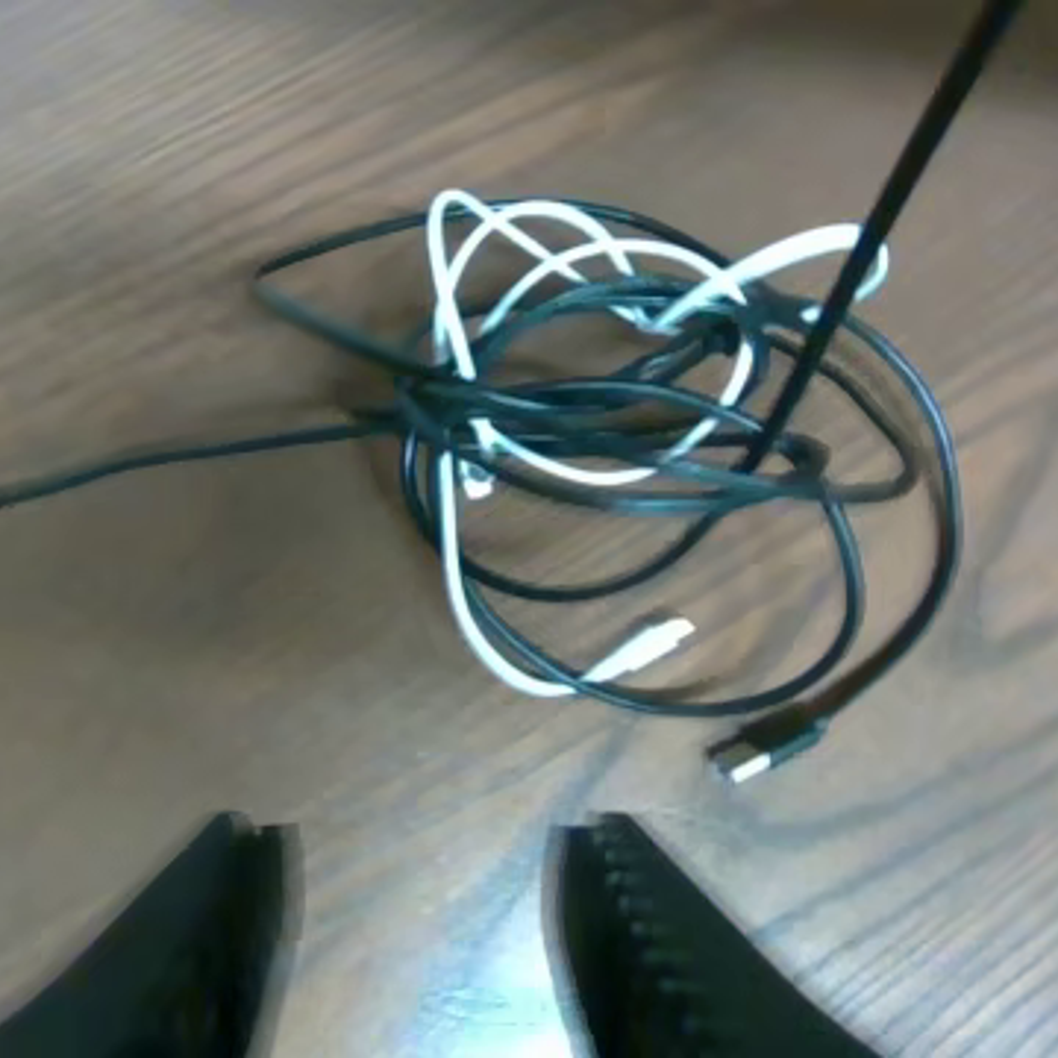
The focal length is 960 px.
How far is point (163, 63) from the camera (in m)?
0.375
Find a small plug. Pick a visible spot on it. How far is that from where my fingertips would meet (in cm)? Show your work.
Where the fingertips would meet: at (415, 868), depth ≈ 9.5 cm
Small plug: at (780, 736), depth ≈ 29.6 cm
Forward = object depth − fingertip depth = 29.6 − 9.5 = 20.1 cm
Right of the fingertips ≈ 11.1 cm
Down from the fingertips ≈ 3.0 cm
Distance = √(forward² + right² + down²) = √(20.1² + 11.1² + 3.0²) = 23.2 cm
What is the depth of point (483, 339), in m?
0.329
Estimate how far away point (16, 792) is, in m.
0.298
